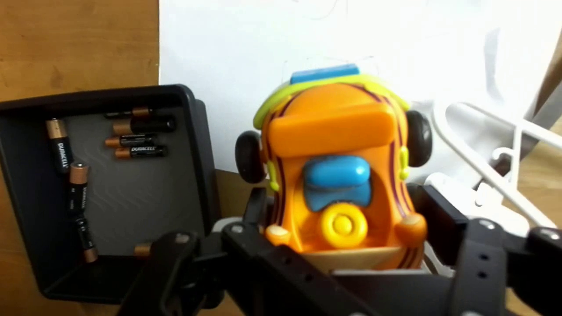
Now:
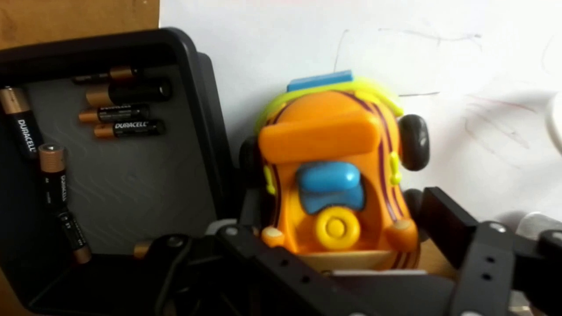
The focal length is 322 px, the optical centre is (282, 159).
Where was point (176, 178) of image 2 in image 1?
[173, 191]
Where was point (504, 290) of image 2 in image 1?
on the gripper
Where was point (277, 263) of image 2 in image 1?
on the gripper
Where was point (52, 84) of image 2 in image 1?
[87, 118]
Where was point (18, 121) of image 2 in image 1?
[58, 144]
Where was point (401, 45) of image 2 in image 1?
hidden
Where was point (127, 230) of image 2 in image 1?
[130, 234]
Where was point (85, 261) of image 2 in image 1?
[92, 261]
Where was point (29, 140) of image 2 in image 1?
[64, 159]
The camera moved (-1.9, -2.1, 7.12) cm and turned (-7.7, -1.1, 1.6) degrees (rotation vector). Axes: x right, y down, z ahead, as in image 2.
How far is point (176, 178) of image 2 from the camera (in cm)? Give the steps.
In image 1: (173, 191)
Lens distortion: small
Corrected for the turn = (173, 191) rotated by (7.7, 1.1, -1.6) degrees = (181, 150)
Parallax in y = 150 - 178 = -28 px
Pixels from centre = 150 - 159 = -9 px
Depth = (focal length · move down - pixels from centre · move ahead) / parallax = (322 · (-2.1) - (-9) · 7.12) / (-28) = (-676.2 - (-64.08)) / (-28) = -612.12 / (-28) = 21.9 cm
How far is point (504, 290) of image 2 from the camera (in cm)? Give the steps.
In image 1: it moves with the camera, so can't triangulate
Estimated depth ≈ 8.1 cm
